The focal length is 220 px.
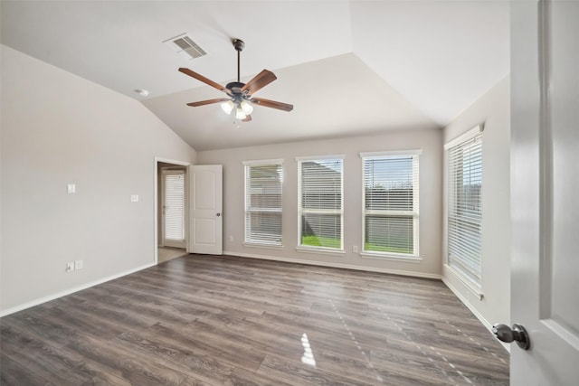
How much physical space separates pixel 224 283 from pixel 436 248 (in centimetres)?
333

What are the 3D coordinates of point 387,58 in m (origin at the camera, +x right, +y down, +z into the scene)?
(0.98, -1.35, 2.19)

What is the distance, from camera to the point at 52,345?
195cm

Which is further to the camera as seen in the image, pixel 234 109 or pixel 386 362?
pixel 234 109

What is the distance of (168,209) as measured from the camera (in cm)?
554

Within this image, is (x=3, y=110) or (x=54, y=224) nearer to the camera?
(x=3, y=110)

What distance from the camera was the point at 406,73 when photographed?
234cm

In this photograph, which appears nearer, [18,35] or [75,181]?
[18,35]

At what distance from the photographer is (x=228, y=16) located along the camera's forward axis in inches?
76.2

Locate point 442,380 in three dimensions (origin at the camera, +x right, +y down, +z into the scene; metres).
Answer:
(1.12, 1.37, 1.60)

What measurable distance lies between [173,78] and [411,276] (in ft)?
15.1

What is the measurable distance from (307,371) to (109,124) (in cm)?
424

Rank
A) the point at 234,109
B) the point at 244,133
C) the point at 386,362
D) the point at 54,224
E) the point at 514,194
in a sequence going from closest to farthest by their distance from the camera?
1. the point at 514,194
2. the point at 386,362
3. the point at 234,109
4. the point at 54,224
5. the point at 244,133

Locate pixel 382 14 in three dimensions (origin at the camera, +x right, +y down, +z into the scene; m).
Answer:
(0.71, -1.38, 1.68)

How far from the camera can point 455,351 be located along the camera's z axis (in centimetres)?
187

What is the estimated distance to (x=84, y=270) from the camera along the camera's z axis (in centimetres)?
314

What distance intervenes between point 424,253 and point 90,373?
4.13m

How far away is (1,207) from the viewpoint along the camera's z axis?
7.90 feet

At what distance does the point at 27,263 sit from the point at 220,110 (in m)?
3.16

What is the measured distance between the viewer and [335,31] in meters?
2.04

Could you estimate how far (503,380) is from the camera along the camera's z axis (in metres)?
1.59

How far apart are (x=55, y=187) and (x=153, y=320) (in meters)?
2.22

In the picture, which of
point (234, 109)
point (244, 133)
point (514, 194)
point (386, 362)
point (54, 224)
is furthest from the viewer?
point (244, 133)
